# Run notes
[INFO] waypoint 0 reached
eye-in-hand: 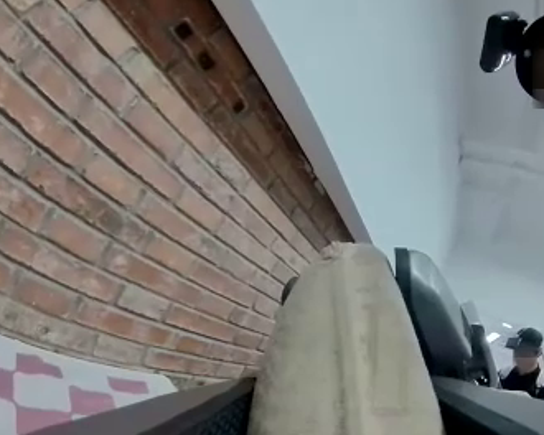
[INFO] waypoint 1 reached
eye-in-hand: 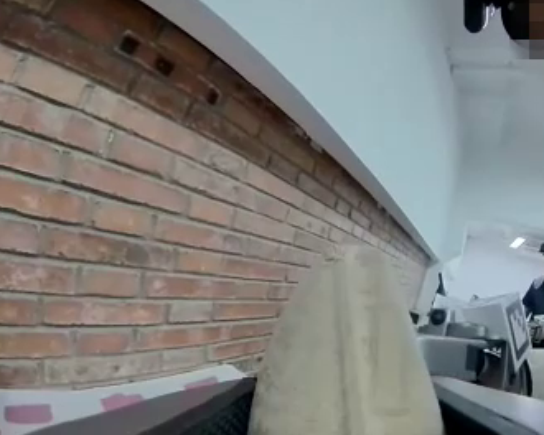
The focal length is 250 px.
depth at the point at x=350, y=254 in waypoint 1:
108 mm
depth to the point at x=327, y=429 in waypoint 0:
51 mm
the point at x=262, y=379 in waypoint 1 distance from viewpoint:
83 mm
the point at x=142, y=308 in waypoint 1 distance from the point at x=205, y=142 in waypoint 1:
361 mm
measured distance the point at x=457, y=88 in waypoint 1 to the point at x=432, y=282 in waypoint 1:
1983 mm
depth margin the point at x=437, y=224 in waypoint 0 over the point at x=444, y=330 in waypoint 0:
1518 mm
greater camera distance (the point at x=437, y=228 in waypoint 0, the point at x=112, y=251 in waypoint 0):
the point at x=437, y=228 in waypoint 0
